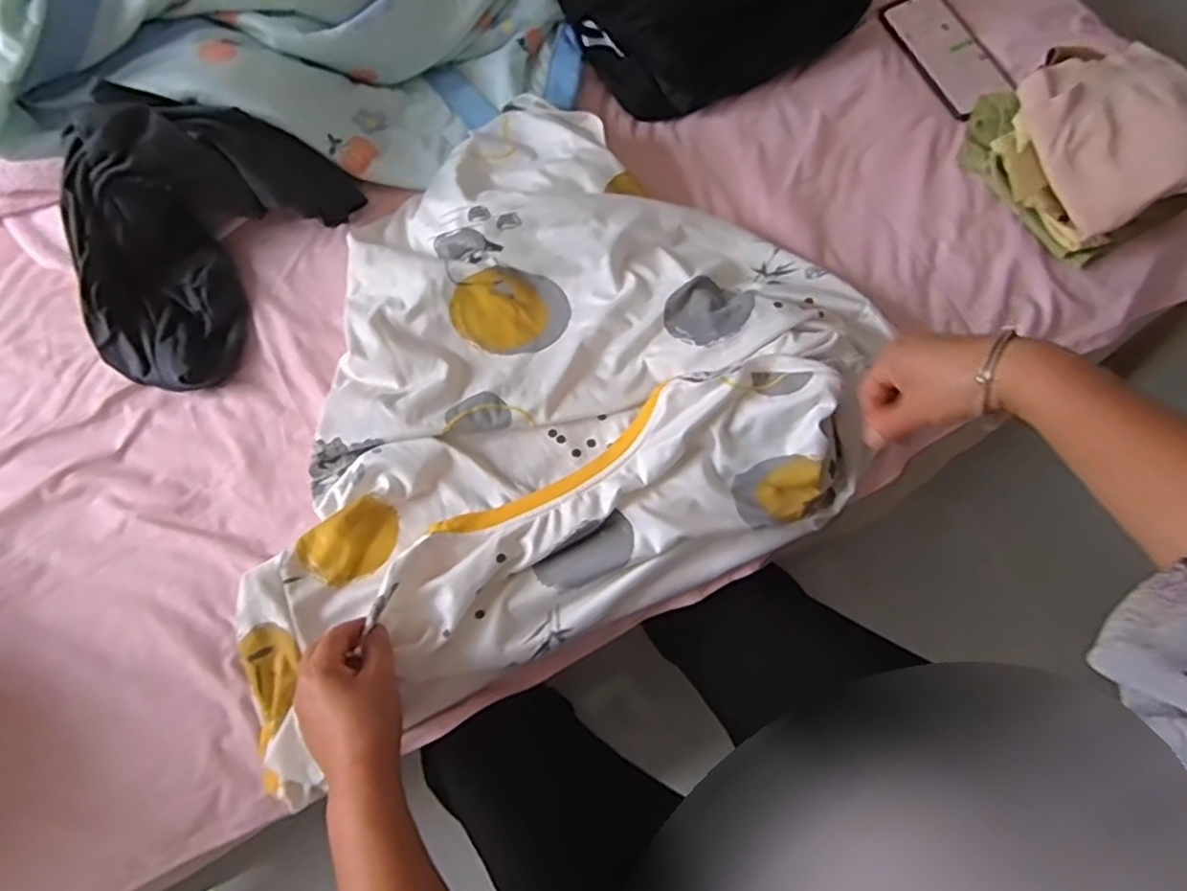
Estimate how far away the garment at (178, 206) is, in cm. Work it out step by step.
Edge pixels: (283, 130), (104, 360)
Real span: about 25.4 cm
Span in pixels = sqrt((283 - 104)^2 + (360 - 130)^2) = 291 px
Focal length: about 710 px
Depth = focal length * real span / span in pixels = 710 * 25.4 / 291 = 62.0 cm
